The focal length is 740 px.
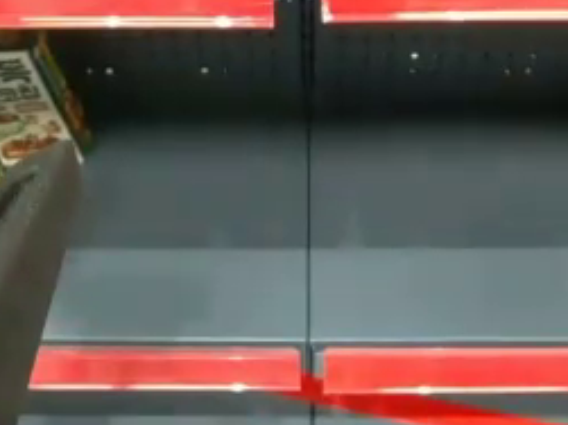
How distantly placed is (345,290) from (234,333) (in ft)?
0.346

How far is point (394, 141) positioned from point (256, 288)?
8.41 inches

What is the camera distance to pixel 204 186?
74.9cm

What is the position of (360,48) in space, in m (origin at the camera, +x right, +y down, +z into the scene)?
(0.079, -0.163, 0.744)

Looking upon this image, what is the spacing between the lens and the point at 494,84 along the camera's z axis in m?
0.779

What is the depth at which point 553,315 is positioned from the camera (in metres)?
0.664

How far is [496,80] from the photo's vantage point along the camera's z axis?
773 mm

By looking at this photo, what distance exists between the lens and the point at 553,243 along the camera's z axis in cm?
70.4

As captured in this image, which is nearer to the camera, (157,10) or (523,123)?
(157,10)

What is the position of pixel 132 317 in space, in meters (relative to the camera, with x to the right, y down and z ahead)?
(-0.129, 0.091, 0.677)

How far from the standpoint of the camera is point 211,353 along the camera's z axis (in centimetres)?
66.0

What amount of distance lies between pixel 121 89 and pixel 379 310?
35.7 cm

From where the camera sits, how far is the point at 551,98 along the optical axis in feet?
2.593

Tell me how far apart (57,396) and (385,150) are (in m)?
0.576

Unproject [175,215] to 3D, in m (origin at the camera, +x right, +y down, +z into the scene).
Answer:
(-0.100, 0.002, 0.732)

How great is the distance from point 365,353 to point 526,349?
0.137 meters

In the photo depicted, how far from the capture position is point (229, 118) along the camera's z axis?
793mm

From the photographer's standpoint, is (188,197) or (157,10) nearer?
(157,10)

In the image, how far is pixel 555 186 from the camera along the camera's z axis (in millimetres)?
736

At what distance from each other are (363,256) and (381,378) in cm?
11.0

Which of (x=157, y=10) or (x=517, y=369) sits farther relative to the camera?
(x=517, y=369)
